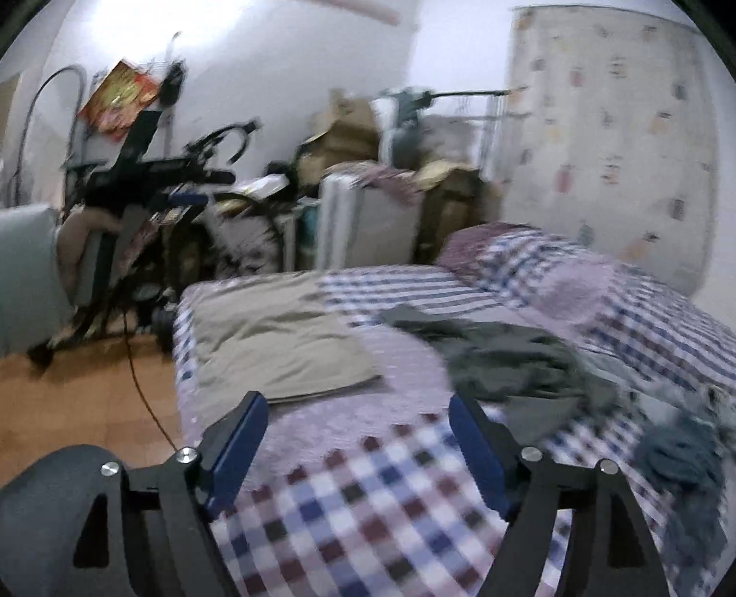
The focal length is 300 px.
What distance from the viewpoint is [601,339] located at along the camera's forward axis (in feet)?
2.103

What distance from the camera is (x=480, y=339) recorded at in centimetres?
56.6

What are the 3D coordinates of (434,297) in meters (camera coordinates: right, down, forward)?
(0.184, -0.003, 0.801)

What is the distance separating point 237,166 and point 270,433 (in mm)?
1670

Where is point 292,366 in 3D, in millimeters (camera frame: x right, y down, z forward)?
(-111, 101, 419)

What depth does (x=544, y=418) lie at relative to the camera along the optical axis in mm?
382

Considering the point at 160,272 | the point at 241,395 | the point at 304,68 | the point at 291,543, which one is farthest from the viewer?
the point at 304,68

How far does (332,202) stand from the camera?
1297mm

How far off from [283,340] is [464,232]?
87.0 centimetres

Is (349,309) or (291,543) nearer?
(291,543)

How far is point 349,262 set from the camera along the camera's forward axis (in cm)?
129.7

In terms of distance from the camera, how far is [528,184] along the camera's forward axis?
49.67 inches

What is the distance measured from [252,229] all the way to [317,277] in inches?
31.49

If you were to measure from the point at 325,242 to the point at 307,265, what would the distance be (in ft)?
0.771

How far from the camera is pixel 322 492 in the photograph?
0.253 metres

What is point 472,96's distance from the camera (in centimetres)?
131.2

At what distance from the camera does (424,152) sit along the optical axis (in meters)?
1.506

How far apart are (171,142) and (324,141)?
90.4 cm

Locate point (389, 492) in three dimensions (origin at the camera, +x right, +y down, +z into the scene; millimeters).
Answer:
(24, 202, 259)

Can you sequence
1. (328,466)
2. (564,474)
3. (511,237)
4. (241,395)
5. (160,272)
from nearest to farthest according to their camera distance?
1. (564,474)
2. (328,466)
3. (241,395)
4. (511,237)
5. (160,272)

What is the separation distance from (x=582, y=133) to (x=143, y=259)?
2.206 metres

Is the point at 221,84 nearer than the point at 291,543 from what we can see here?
No

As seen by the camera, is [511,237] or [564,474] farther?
[511,237]
